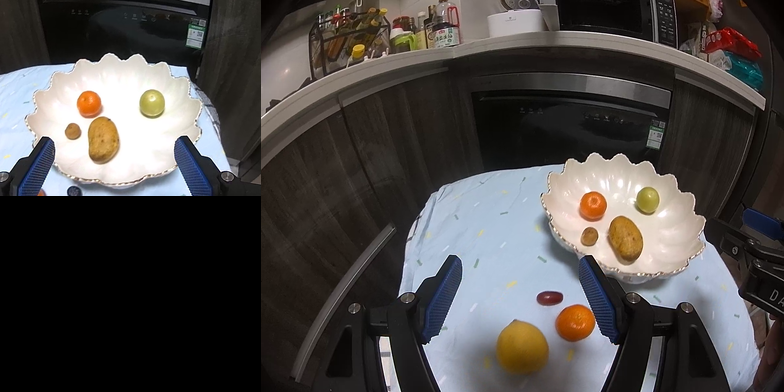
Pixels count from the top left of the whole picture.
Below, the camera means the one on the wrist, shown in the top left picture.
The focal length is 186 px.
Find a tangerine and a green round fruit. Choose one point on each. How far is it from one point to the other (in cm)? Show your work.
Tangerine: at (89, 103), depth ≈ 33.1 cm
Green round fruit: at (151, 103), depth ≈ 32.0 cm
Offset in the image plane ≈ 11.1 cm
Depth offset = 33.1 − 32.0 = 1.1 cm
Distance = √(offset in the image plane² + depth offset²) = √(11.1² + 1.1²) = 11.2 cm
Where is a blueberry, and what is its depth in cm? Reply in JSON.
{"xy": [74, 192], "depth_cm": 23.2}
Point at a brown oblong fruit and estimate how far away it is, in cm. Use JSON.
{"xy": [103, 139], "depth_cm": 26.9}
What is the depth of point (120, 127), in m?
0.33
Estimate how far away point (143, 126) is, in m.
0.33
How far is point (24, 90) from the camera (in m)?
0.43
